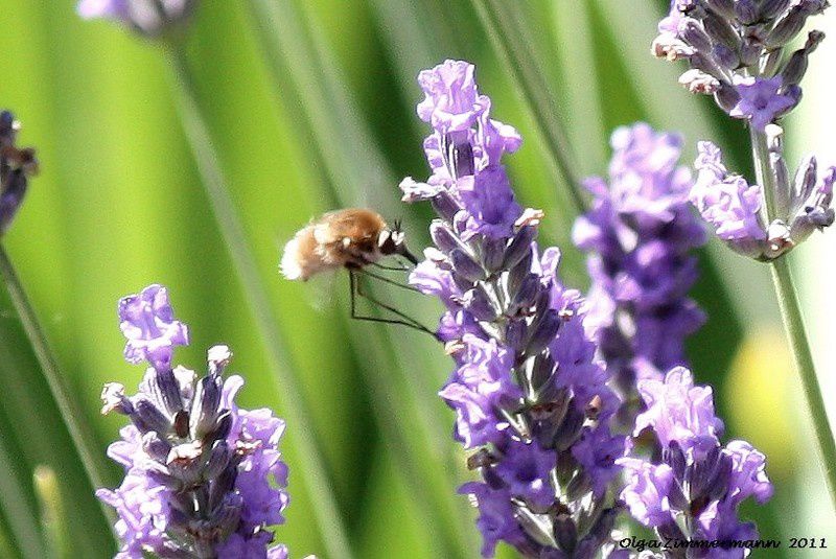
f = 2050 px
Estimate depth: the lavender flower cluster at column 642, row 260.

approx. 20.0cm

Estimate depth: the bee fly at column 350, row 254.

approx. 21.9cm

The lavender flower cluster at column 642, row 260 and the bee fly at column 350, row 254: distance?

approx. 3.5cm

